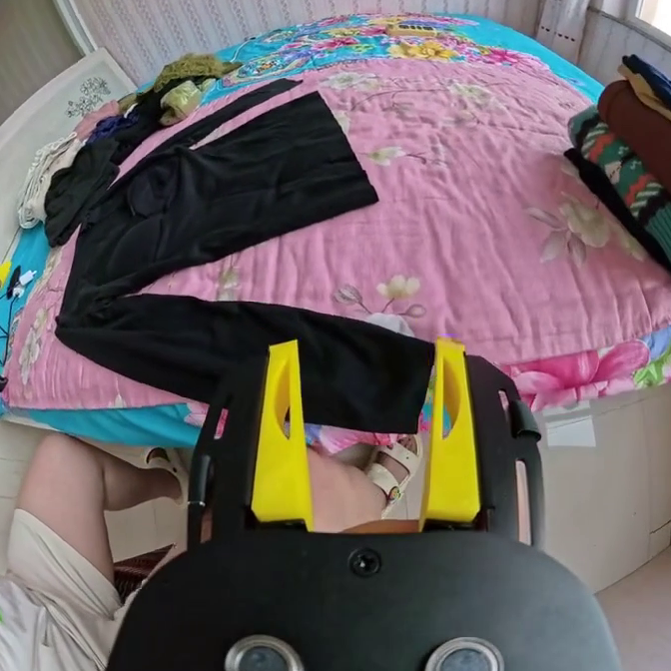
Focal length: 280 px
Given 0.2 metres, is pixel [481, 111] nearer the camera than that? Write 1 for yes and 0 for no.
0
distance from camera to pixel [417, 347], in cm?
about 30.9 centimetres
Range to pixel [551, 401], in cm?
about 30.7 centimetres
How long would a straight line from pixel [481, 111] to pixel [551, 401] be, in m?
about 0.649 metres
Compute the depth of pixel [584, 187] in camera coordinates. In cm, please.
about 34.4 centimetres
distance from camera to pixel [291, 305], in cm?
about 36.9 centimetres
